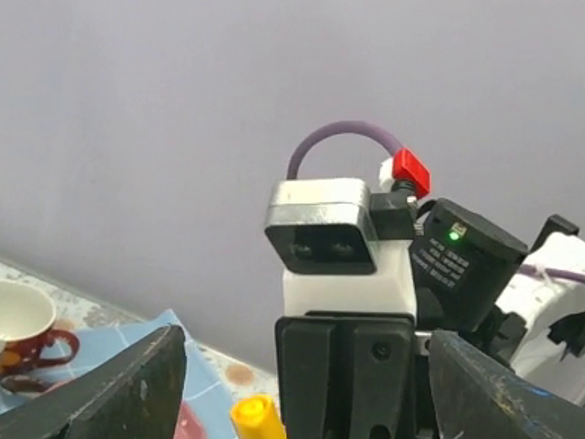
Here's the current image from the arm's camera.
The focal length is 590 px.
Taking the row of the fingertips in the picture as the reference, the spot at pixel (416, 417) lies below it.
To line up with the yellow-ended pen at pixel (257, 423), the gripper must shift left.
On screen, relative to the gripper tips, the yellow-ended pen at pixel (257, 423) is lower.
